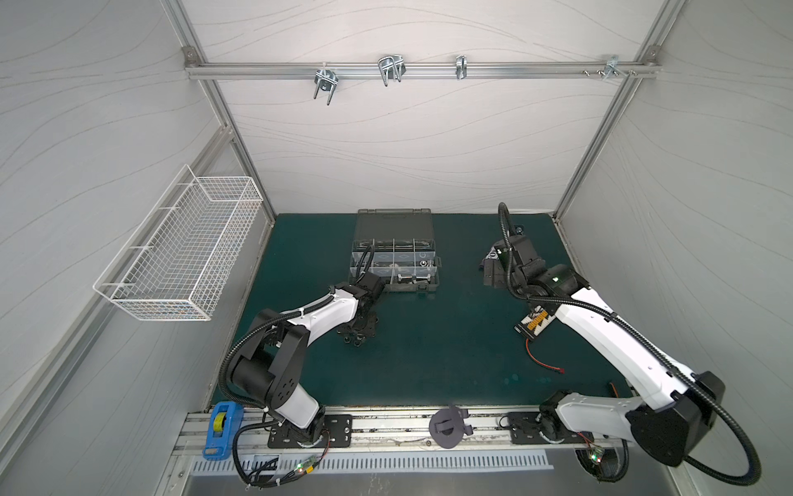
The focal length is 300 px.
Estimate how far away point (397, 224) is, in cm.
118.9
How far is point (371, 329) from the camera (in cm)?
81.9
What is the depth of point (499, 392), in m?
0.813
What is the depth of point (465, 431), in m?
0.727
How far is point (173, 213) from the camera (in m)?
0.697
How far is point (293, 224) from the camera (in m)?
1.228
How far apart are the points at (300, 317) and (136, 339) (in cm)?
39.7
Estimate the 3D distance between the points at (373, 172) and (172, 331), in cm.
75.5
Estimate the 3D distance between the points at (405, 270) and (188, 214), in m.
0.635
